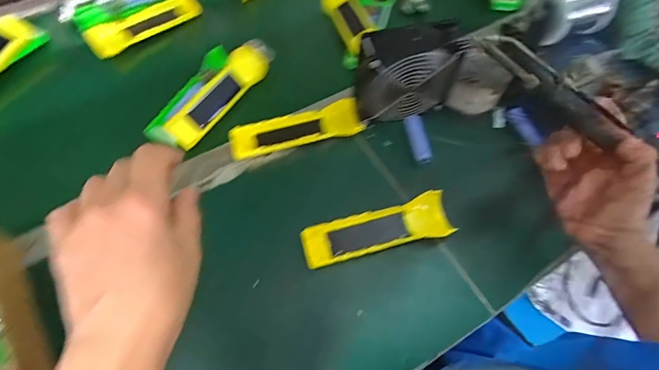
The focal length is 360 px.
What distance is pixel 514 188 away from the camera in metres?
0.465

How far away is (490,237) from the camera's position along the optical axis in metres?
0.454

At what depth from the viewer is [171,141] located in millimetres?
462

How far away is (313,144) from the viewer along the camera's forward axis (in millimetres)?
451

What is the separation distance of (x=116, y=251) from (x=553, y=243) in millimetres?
452

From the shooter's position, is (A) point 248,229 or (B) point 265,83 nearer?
(A) point 248,229

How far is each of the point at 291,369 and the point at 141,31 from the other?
1.826 ft

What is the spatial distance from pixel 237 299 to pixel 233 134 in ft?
0.700

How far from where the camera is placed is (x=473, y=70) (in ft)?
1.644

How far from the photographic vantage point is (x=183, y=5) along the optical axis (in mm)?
582

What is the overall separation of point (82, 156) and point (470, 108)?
0.628 m

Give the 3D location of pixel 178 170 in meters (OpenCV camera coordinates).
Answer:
(-0.187, -0.017, 0.448)

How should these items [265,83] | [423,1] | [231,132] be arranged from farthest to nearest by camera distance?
[423,1] > [265,83] > [231,132]

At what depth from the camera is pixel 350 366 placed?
0.461 metres

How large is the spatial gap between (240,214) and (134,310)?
268 millimetres

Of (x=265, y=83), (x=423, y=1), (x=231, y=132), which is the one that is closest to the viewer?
(x=231, y=132)

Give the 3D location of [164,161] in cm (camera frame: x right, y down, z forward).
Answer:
(-11.1, -1.6, 24.2)

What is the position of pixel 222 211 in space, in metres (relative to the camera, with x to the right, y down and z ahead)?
(-0.136, 0.033, 0.458)

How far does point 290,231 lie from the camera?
1.522 feet

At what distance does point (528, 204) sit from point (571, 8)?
0.242 metres

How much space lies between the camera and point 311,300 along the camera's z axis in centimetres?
47.5

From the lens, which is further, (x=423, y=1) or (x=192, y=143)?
(x=423, y=1)

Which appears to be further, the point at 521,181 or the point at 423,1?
the point at 423,1
